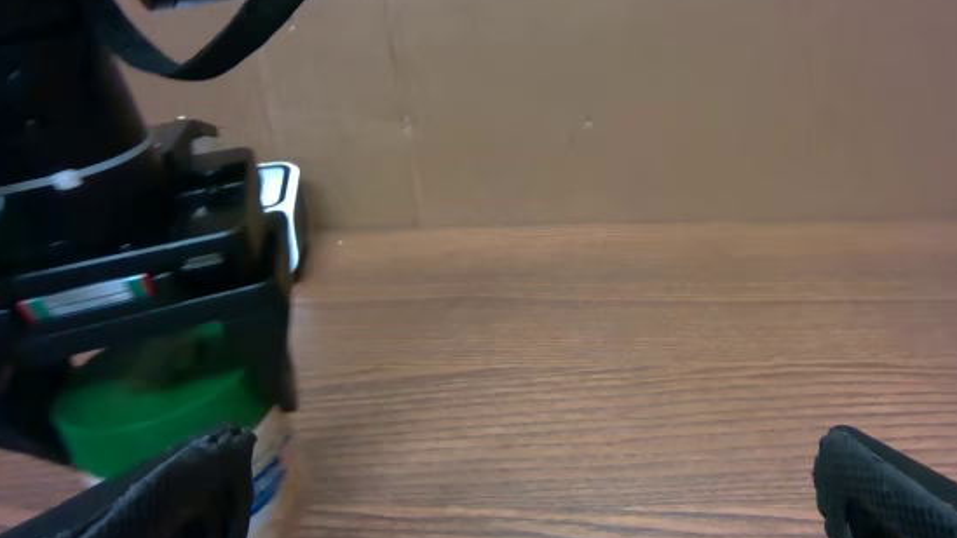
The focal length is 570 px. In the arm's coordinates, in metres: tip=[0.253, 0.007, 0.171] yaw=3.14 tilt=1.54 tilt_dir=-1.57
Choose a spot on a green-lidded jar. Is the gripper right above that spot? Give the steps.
Green-lidded jar: pixel (161, 389)
Spot straight below the gripper: below the picture
Gap right in the picture ≈ -0.130 m
Gap up in the picture ≈ 0.077 m
Picture right, in the arm's axes = (cos(yaw), sin(yaw)) = (cos(3.14), sin(3.14)) = (-1.000, 0.002)
Picture up, in the arm's axes = (-sin(yaw), cos(yaw)) = (-0.002, -1.000)
Move = gap right * picture right + gap up * picture up = -0.130 * (-1.000, 0.002) + 0.077 * (-0.002, -1.000) = (0.130, -0.077) m
Goal = tip + move = (0.253, 0.007) + (0.130, -0.077) = (0.383, -0.070) m
Distance to move = sqrt(0.130^2 + (-0.077)^2) = 0.151 m
Lined up (within 0.02 m)? 0.151 >= 0.02, so no
